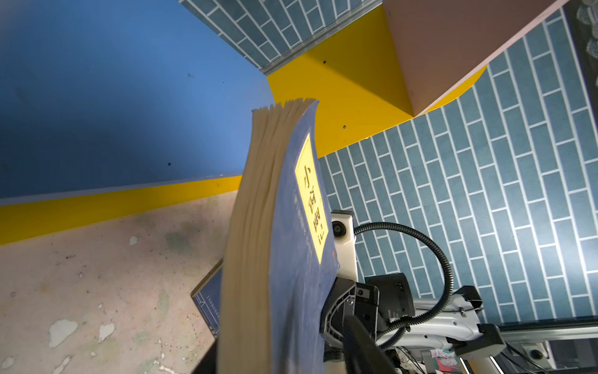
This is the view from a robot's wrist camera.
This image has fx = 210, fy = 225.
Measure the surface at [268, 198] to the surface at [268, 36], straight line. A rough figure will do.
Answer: Around 73 centimetres, point to point.
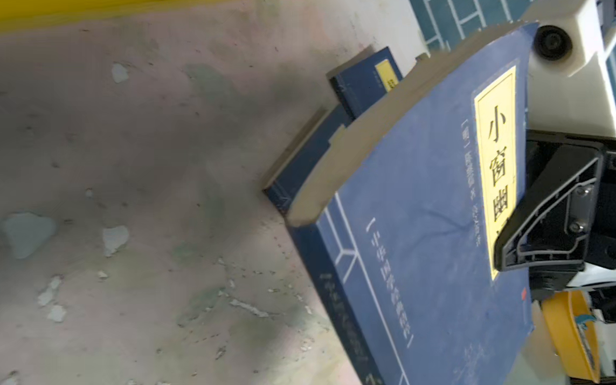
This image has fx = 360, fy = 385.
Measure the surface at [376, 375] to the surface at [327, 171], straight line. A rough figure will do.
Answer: Around 5 centimetres, point to point.
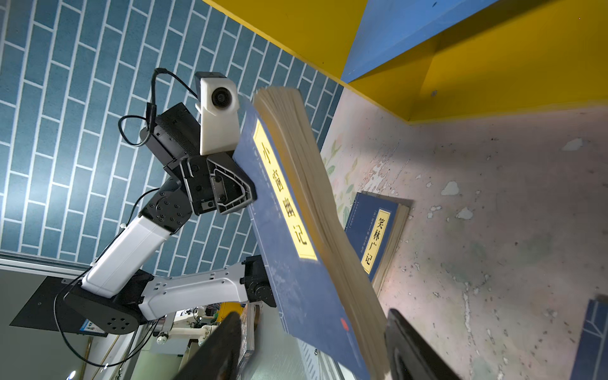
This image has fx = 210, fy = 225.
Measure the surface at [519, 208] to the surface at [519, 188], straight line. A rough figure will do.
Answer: Around 2 centimetres, point to point.
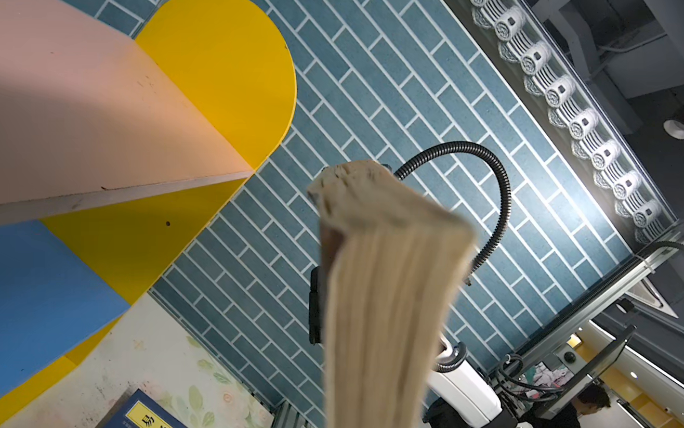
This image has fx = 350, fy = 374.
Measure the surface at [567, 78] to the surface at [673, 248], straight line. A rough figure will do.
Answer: Around 41 centimetres, point to point.
